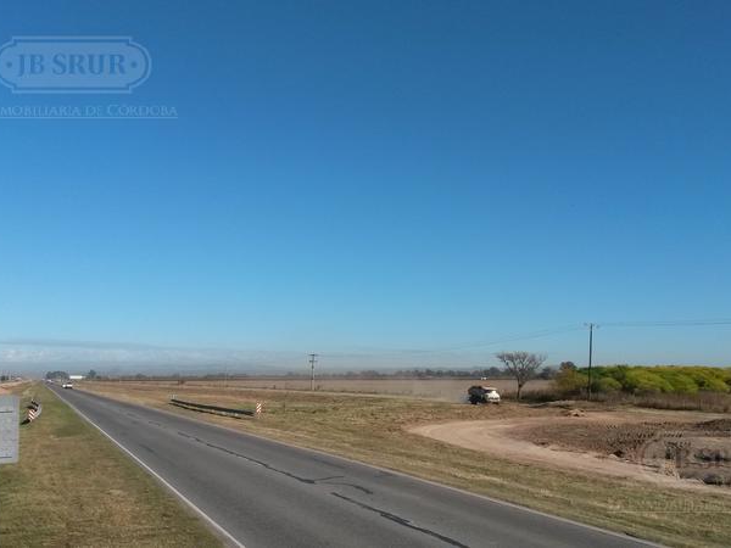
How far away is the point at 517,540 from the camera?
1118 cm

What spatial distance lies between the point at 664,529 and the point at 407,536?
4.71 meters

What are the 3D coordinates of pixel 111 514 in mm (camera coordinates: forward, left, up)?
(13520, 4513, -4287)

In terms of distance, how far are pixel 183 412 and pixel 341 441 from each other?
27.6m

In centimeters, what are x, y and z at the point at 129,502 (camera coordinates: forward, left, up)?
(1464, 454, -441)

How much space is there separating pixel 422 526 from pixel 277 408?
50880 millimetres

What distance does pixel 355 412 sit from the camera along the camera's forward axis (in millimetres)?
57497

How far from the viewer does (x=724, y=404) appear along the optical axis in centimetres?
6589

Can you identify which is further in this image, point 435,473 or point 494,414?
point 494,414

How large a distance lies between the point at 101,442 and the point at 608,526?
21.0 m

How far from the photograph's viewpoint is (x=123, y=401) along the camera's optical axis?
77.2 metres

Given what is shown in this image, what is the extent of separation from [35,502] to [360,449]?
1434cm

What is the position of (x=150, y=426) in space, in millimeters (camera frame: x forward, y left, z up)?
(38064, 10773, -7690)

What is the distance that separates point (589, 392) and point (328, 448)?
188ft

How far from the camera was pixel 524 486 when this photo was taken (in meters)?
18.5

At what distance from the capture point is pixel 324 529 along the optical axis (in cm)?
1192

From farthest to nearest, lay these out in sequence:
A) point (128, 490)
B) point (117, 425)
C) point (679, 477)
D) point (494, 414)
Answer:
point (494, 414), point (117, 425), point (679, 477), point (128, 490)

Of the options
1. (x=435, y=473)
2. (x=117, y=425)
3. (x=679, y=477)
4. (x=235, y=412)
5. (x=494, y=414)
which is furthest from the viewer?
(x=494, y=414)

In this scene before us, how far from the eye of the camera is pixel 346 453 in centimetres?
2571

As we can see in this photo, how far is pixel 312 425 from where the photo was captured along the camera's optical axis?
4251 centimetres

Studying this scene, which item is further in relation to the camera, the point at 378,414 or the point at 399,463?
the point at 378,414

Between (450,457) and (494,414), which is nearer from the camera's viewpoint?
(450,457)

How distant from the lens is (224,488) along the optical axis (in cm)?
1643
